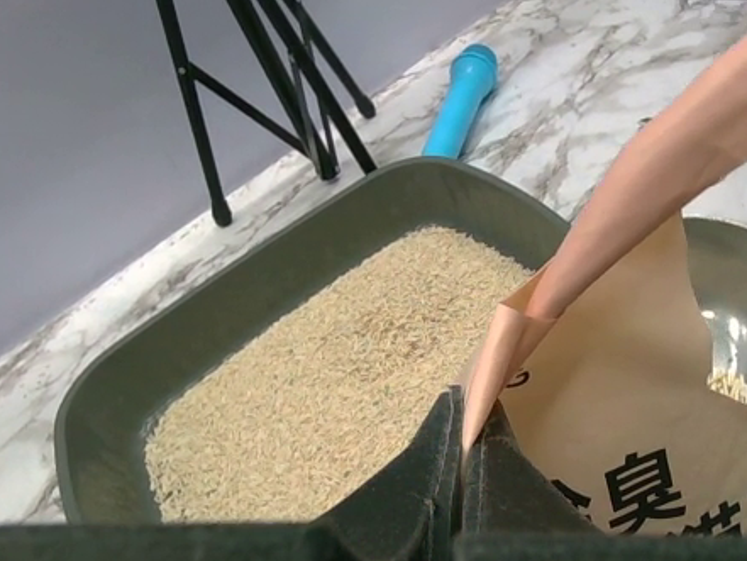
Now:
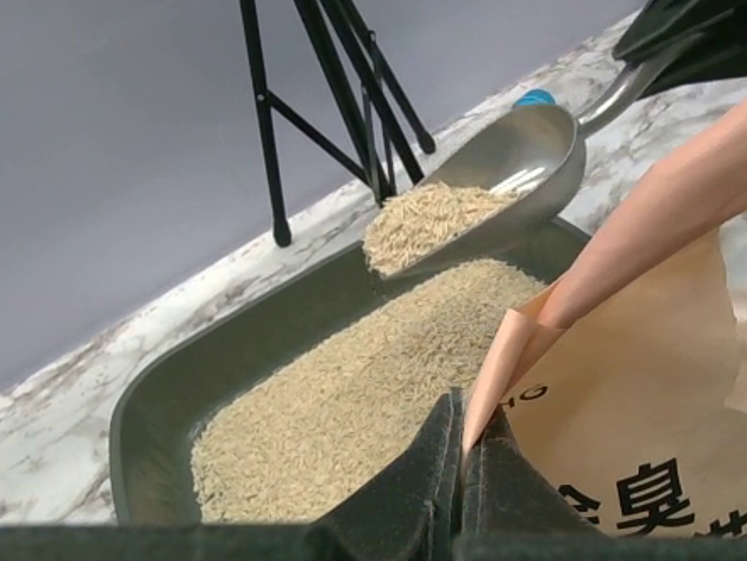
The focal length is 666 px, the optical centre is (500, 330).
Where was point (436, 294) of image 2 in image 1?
[385, 267]
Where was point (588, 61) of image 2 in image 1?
[528, 10]
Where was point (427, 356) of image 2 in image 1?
[380, 334]
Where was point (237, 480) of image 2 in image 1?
[195, 475]
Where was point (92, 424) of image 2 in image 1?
[37, 428]
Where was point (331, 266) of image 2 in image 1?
[276, 245]
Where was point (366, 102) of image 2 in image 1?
[295, 70]
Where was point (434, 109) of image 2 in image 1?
[371, 70]
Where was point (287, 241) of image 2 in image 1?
[227, 220]
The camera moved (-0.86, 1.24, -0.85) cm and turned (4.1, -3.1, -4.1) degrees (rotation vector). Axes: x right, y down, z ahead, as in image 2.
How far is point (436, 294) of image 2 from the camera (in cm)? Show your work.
Match in image 1: (385, 267)
Lens distortion: small
Corrected for the turn = (385, 267) rotated by (-4.1, 3.1, 4.1) degrees = (425, 308)
Disparity in y = 308 − 294 = 14 px
Pixels from centre = 308 − 330 = -22 px
Depth = (focal length × move down − pixels from centre × move ahead) ÷ disparity = (666 × 1.24 − (-22) × (-0.85)) ÷ 14 = (825.84 − 18.7) ÷ 14 = 807.14 ÷ 14 = 57.7 cm
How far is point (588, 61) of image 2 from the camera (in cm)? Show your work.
Match in image 1: (528, 10)
Lens distortion: small
Corrected for the turn = (528, 10) rotated by (-4.1, 3.1, 4.1) degrees = (583, 69)
Disparity in y = 69 − 61 = 8 px, too small to triangulate
Depth by eye ≈ 84.8 cm
